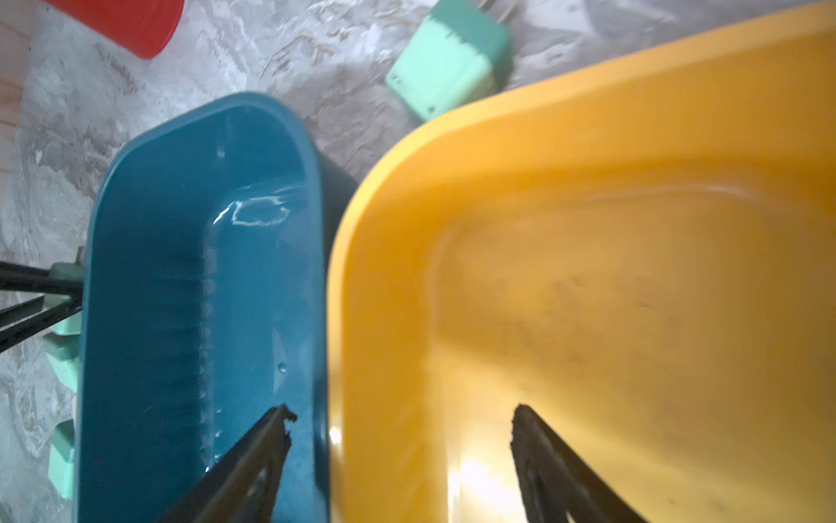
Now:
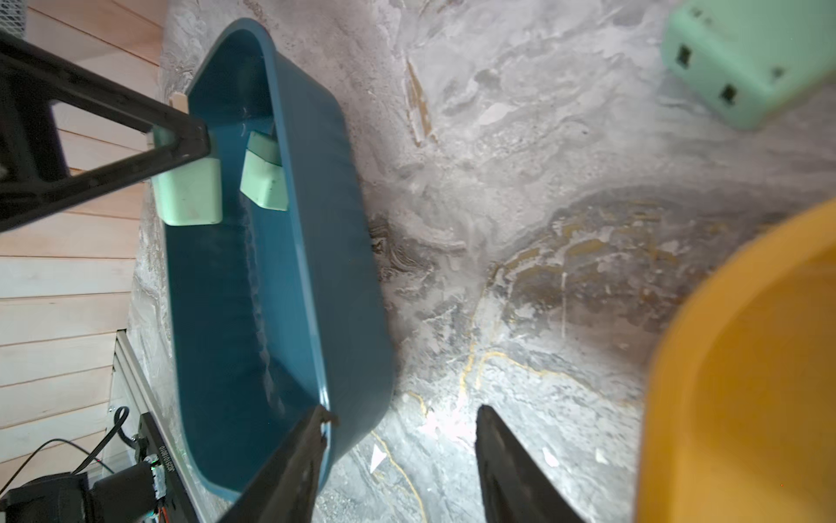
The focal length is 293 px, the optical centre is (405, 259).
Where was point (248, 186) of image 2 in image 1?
hidden
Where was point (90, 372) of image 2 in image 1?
out of view
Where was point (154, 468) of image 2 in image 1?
out of view
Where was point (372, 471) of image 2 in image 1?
hidden
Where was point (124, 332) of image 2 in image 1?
out of view
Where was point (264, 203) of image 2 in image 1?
hidden
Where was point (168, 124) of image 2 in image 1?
moved
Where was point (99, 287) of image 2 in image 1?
out of view
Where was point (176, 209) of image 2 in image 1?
moved
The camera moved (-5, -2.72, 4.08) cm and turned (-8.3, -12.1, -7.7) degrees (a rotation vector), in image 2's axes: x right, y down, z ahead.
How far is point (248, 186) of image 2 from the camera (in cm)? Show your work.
Same point in image 1: hidden, so can't triangulate
Depth by eye: about 21.4 cm
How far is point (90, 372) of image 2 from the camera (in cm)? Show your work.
Same point in image 1: out of view, so can't triangulate
Depth by eye: about 52.7 cm
